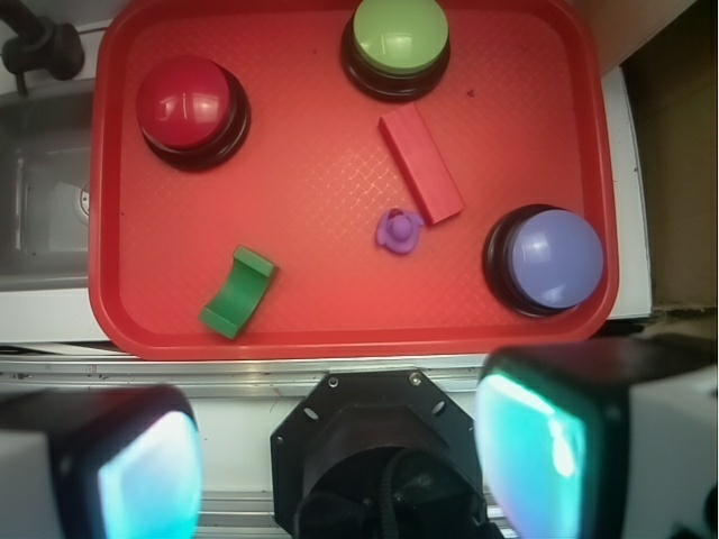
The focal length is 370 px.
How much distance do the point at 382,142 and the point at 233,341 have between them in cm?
19.7

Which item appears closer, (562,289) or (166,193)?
(562,289)

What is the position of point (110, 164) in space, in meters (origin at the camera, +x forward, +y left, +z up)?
(0.287, 0.185, 0.089)

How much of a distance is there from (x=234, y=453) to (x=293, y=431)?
0.188 ft

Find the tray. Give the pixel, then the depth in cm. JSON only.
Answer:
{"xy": [325, 191], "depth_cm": 29.4}

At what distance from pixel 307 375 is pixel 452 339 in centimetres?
11.5

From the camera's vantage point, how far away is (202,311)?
0.875 ft

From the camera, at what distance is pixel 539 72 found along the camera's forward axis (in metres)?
0.299

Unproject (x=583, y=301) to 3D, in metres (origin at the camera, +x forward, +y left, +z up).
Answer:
(0.283, -0.191, -0.021)

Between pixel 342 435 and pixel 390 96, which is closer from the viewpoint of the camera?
pixel 342 435

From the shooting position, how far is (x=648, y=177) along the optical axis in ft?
0.983

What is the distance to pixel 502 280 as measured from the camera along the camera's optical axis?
10.88 inches

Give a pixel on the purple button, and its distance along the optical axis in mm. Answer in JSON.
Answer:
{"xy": [552, 258], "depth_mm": 259}

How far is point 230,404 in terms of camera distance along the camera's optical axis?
0.946 ft

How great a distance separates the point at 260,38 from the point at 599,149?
0.293 metres

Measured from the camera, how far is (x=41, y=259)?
29.3cm

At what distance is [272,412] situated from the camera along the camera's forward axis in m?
0.288

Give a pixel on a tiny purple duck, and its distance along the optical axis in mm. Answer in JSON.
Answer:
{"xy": [399, 230], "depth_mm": 268}

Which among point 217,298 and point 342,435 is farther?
point 217,298

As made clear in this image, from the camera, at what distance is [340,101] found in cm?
29.6
